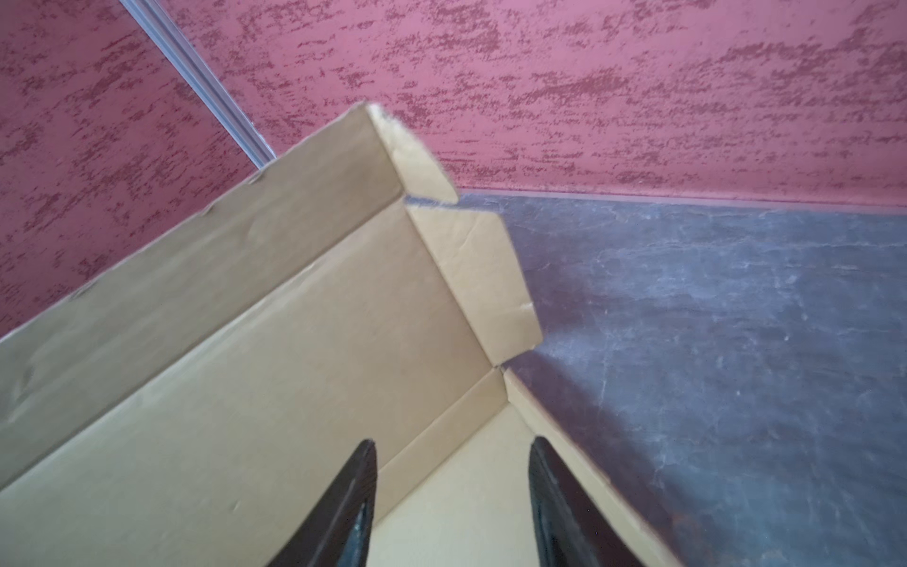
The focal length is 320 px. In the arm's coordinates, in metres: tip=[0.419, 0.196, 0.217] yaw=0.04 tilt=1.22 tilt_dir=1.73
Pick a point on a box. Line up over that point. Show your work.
Box: at (322, 317)
Going straight down, the gripper lands at: (532, 531)
Error right in the picture ≈ -0.078 m
Error up in the picture ≈ 0.077 m
Picture right, in the arm's axes = (cos(yaw), sin(yaw)) = (cos(0.04), sin(0.04)) = (0.999, 0.040)
Picture up, in the arm's axes = (-sin(yaw), cos(yaw)) = (-0.040, 0.999)
Move = error right · picture right + error up · picture up = -0.078 · (0.999, 0.040) + 0.077 · (-0.040, 0.999) = (-0.081, 0.074) m
Target = tip + move = (0.419, 0.196) + (-0.081, 0.074) = (0.338, 0.270) m
Length of the move = √((-0.081)² + 0.074²) = 0.110 m
Lined up to begin with (within 0.02 m)? 0.110 ≥ 0.02, so no
